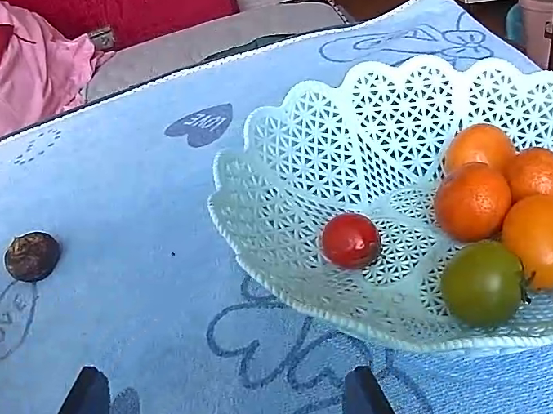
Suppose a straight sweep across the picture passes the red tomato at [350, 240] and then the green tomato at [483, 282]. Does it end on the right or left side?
right
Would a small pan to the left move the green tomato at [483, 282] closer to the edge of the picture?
yes
